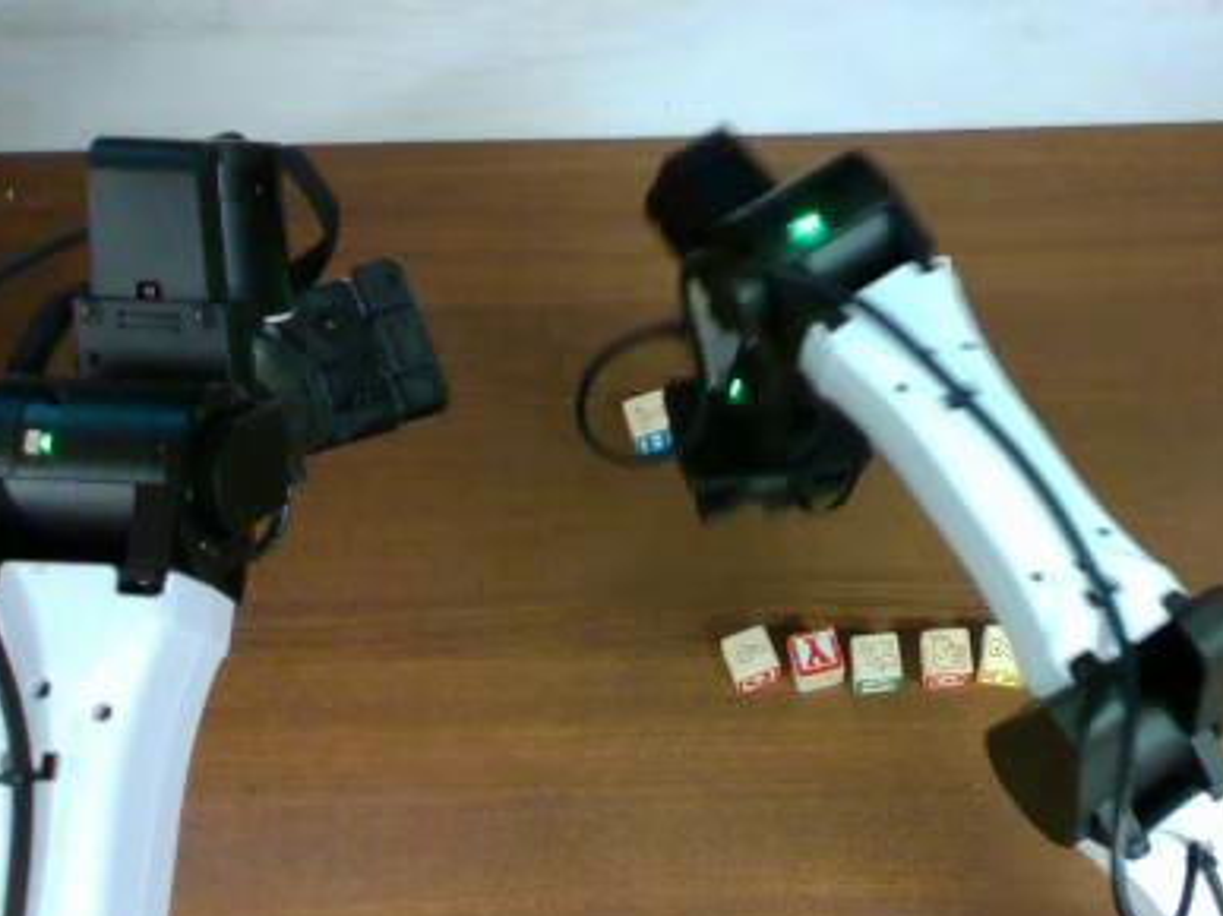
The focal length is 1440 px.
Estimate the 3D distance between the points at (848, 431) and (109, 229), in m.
0.393
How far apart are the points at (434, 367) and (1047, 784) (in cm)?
31.9
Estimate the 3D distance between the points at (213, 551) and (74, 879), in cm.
10.4
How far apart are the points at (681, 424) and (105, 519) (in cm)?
35.8
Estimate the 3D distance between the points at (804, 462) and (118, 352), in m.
0.358
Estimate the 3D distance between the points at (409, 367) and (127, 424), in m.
0.210
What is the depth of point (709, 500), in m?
0.755
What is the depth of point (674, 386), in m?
0.749
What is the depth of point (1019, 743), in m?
0.615
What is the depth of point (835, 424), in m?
0.763
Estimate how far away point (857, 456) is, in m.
0.758
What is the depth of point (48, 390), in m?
0.431
